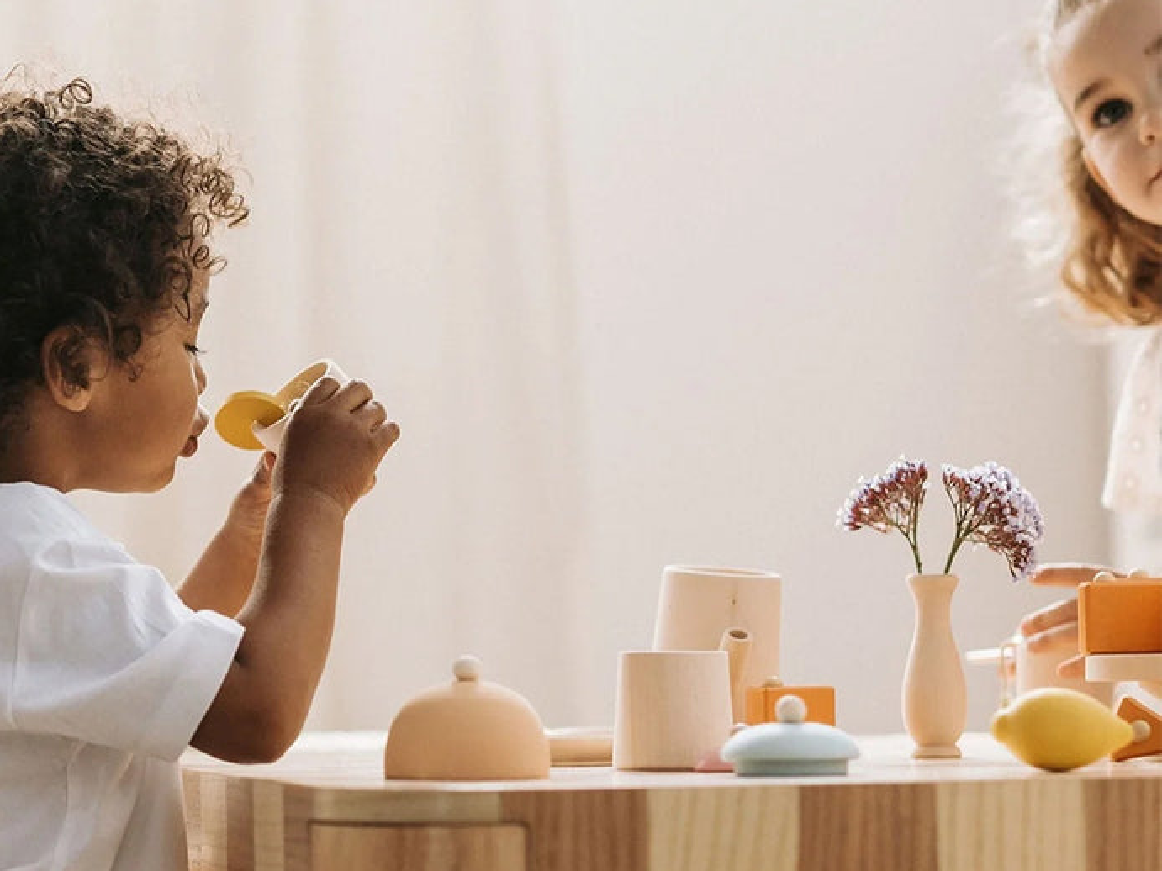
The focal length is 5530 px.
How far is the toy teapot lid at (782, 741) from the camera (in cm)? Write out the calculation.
Opposite edges: (723, 747), (858, 747)
Physical span ≈ 6.1 cm
Span in the image = 858 - 723 = 135 px
Depth = focal length · physical span / span in the image = 5530 · 6.1 / 135 = 249.9 cm
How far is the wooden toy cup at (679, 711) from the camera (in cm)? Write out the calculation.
Opposite edges: (672, 651), (672, 772)
Physical span ≈ 5.9 cm
Span in the image = 772 - 651 = 121 px
Depth = focal length · physical span / span in the image = 5530 · 5.9 / 121 = 269.6 cm
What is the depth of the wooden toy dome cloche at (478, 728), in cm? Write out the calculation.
Opposite edges: (385, 740), (549, 741)
Physical span ≈ 7.6 cm
Span in the image = √((549 - 385)² + (741 - 740)²) = 164 px
Depth = focal length · physical span / span in the image = 5530 · 7.6 / 164 = 256.3 cm
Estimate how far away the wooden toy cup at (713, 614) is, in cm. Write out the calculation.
Opposite edges: (654, 628), (781, 628)
Physical span ≈ 6.8 cm
Span in the image = 781 - 654 = 127 px
Depth = focal length · physical span / span in the image = 5530 · 6.8 / 127 = 296.1 cm
